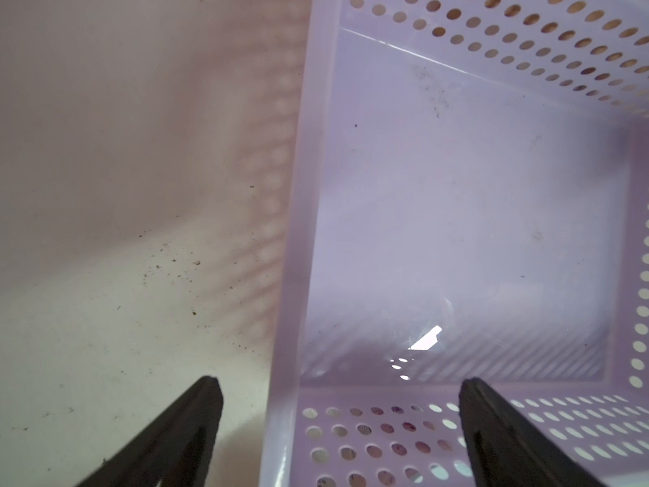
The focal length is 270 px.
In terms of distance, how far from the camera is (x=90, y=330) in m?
0.159

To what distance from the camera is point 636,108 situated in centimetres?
21.0

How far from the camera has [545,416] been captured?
0.193m

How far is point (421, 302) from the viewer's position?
20.0cm

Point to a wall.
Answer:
[294,253]

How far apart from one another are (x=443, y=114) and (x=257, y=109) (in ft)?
0.432

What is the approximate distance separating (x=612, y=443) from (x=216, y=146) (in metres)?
0.317

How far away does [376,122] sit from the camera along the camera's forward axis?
0.185 metres

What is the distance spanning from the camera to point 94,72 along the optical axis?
15.4cm

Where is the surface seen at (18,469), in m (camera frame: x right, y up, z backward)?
(-0.163, -0.113, -0.156)

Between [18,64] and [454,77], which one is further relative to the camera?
[454,77]

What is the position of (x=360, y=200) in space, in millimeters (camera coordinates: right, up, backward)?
(25, 28, -186)

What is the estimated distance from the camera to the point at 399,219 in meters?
0.193

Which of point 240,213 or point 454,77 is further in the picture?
point 454,77

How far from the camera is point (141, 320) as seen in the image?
0.539 ft

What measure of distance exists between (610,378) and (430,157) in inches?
10.16

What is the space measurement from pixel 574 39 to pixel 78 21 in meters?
0.291

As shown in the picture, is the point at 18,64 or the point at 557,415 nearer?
the point at 18,64
